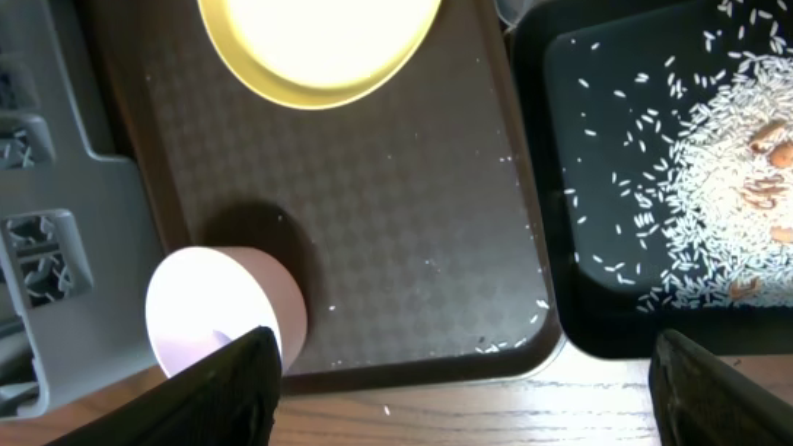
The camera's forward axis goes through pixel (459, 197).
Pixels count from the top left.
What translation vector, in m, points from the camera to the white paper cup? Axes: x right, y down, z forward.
[-0.179, 0.073, 0.361]
